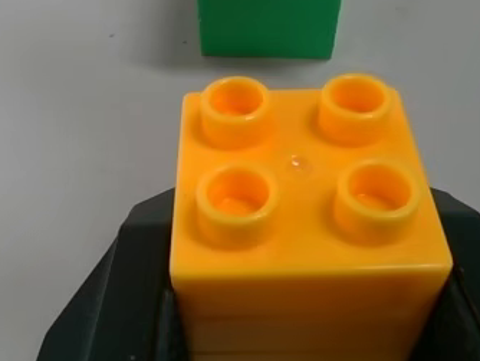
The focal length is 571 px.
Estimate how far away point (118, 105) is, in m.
0.13
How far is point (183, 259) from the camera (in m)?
0.07
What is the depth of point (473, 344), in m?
0.06
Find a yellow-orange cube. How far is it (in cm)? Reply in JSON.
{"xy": [310, 243], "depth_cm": 6.7}
